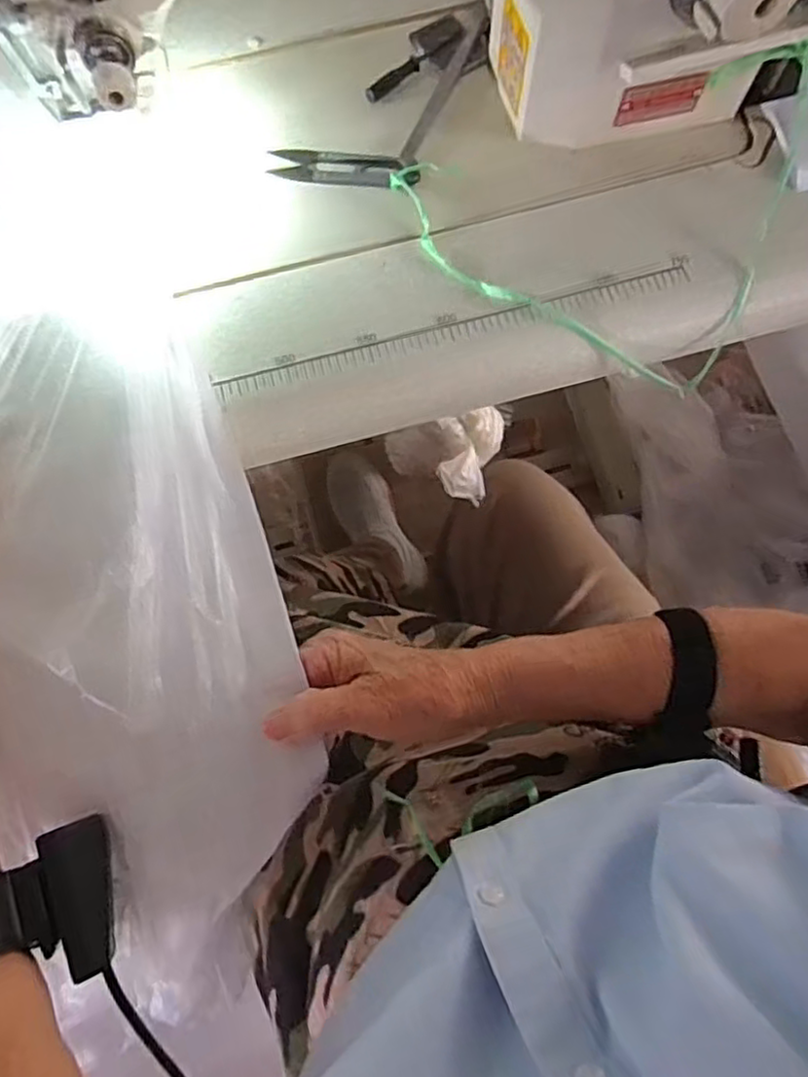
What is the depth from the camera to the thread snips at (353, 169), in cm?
42.5
